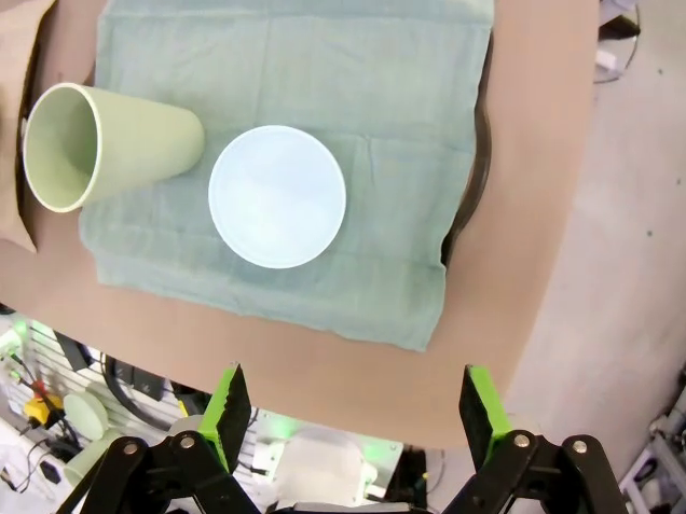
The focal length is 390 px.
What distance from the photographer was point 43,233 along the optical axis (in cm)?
47.0

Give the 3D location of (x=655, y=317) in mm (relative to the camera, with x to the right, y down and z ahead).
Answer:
(1189, 218, 1145)

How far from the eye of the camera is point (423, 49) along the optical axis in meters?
0.305

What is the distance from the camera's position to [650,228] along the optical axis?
1.079 meters

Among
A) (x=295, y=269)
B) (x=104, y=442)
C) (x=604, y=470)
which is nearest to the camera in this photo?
(x=604, y=470)

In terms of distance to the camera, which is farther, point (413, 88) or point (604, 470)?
point (413, 88)

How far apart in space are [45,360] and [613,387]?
1844mm

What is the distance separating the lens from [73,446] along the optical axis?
72.1 centimetres

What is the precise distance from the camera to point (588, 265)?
3.821 ft

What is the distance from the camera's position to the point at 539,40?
0.913ft

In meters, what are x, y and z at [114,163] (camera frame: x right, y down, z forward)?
(-0.147, -0.062, 0.221)

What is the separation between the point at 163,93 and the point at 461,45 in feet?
0.987

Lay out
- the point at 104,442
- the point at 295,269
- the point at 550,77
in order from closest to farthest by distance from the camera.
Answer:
the point at 550,77 < the point at 295,269 < the point at 104,442

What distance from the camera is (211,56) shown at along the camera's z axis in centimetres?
34.6

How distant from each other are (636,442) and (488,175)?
1.785 m

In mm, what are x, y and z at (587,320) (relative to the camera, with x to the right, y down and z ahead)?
(879, 222, 1214)

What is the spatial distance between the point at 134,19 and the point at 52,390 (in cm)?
78.5

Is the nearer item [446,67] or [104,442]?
[446,67]

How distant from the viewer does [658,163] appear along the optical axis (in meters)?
1.015

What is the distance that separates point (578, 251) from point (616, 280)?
19.8 cm

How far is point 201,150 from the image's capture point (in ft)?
1.182

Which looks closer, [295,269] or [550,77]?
[550,77]

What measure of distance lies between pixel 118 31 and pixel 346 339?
44.2cm
